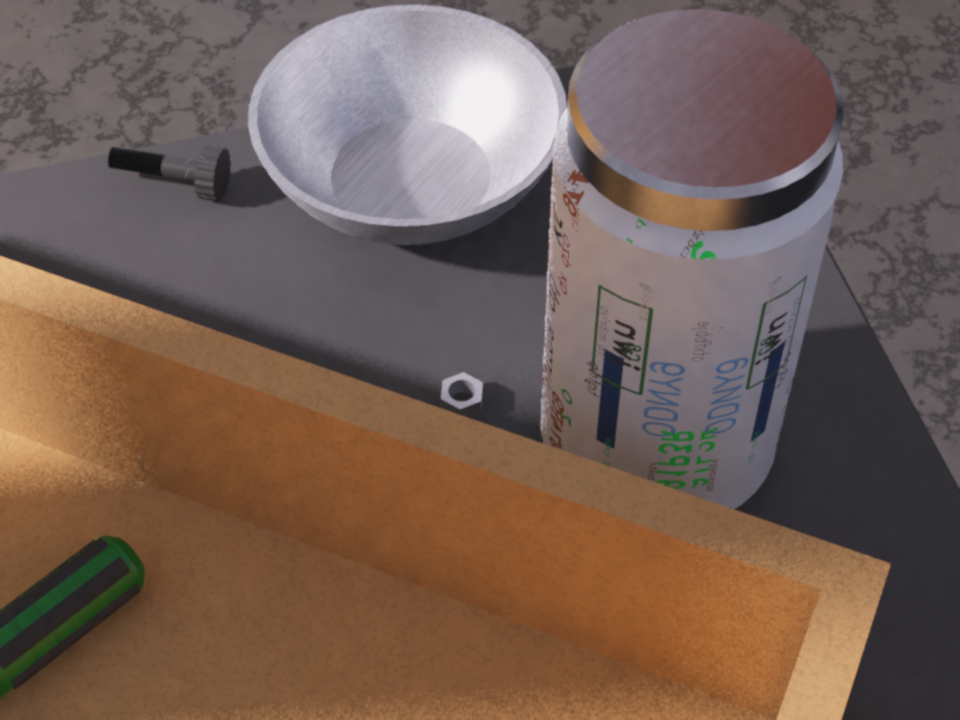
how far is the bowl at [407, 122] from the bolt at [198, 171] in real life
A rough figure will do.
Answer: They're about 8 cm apart.
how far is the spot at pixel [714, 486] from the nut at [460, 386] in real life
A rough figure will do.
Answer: They're about 9 cm apart.
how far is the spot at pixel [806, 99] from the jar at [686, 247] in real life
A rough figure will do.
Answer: They're about 5 cm apart.
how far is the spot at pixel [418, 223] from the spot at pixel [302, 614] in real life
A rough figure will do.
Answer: They're about 13 cm apart.
